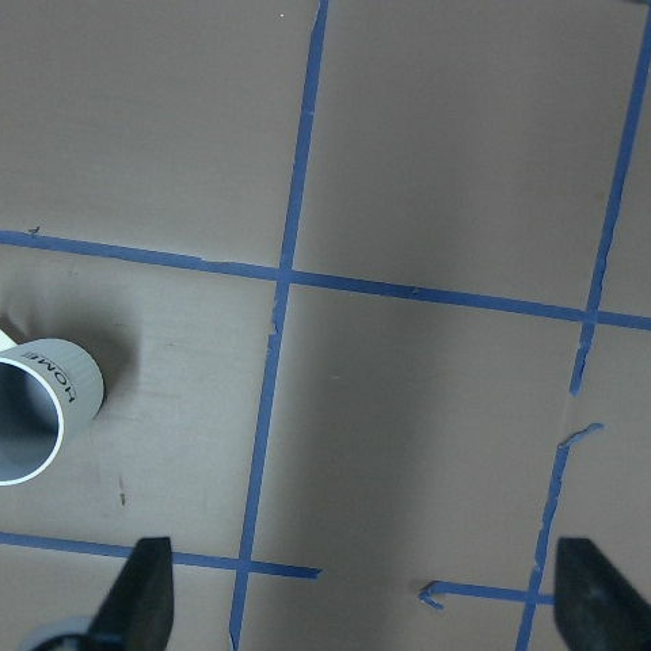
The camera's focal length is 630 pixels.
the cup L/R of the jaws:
left
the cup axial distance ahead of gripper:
31.2 centimetres
